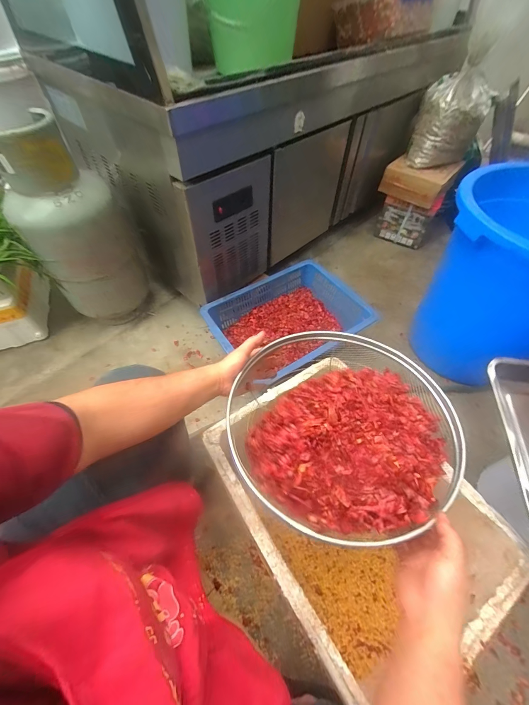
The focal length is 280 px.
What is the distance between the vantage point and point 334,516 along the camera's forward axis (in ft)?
1.30

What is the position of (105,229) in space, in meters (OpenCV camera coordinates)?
(-0.519, -0.404, 0.928)

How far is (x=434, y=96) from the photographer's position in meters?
1.23

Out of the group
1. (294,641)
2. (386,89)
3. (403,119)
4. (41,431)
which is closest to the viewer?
(41,431)

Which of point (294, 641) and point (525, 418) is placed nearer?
point (525, 418)

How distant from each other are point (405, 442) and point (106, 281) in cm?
104.7

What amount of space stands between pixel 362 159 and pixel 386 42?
0.43 metres

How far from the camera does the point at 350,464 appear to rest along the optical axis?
0.44 meters

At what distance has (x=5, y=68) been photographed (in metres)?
0.77

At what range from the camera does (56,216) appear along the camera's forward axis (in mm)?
866

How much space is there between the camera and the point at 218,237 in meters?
0.94

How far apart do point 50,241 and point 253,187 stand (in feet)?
2.18

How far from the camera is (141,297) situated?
112.2 centimetres

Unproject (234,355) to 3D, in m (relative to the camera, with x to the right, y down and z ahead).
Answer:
(-0.056, 0.006, 0.529)

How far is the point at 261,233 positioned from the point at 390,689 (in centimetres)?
110.6

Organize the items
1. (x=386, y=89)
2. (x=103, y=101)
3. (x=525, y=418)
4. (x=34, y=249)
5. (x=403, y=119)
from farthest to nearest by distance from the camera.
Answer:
1. (x=403, y=119)
2. (x=386, y=89)
3. (x=34, y=249)
4. (x=103, y=101)
5. (x=525, y=418)

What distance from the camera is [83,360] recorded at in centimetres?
117.2

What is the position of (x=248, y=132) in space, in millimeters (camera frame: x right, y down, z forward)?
(-44, -603, 775)

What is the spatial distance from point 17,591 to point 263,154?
102.5 cm

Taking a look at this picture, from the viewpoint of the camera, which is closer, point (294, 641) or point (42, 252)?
point (294, 641)

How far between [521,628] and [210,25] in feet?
5.73

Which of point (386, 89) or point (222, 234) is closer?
point (222, 234)

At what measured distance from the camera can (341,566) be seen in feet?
2.05
